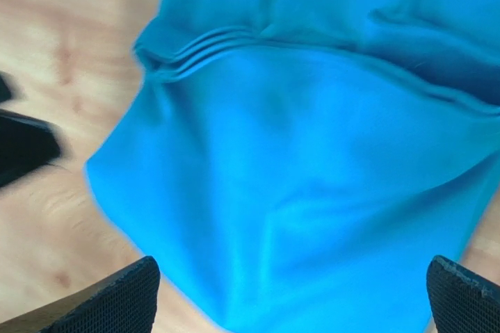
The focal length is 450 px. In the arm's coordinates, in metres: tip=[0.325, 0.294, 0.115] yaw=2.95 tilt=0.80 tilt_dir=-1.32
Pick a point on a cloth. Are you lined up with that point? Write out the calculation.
Cloth: pixel (298, 165)
Spot straight below the gripper: (365, 215)
Error right in the picture ≈ -0.035 m
Error up in the picture ≈ 0.024 m
Picture right, in the arm's axes = (cos(yaw), sin(yaw)) = (cos(2.95), sin(2.95)) = (-0.982, 0.190)
Picture up, in the arm's axes = (-sin(yaw), cos(yaw)) = (-0.190, -0.982)
Move = error right * picture right + error up * picture up = -0.035 * (-0.982, 0.190) + 0.024 * (-0.190, -0.982) = (0.030, -0.030) m
New position = tip + move = (0.325, 0.294) + (0.030, -0.030) = (0.355, 0.264) m
Distance to move = sqrt(0.030^2 + (-0.030)^2) = 0.042 m
Lined up (within 0.02 m)? 0.042 >= 0.02, so no
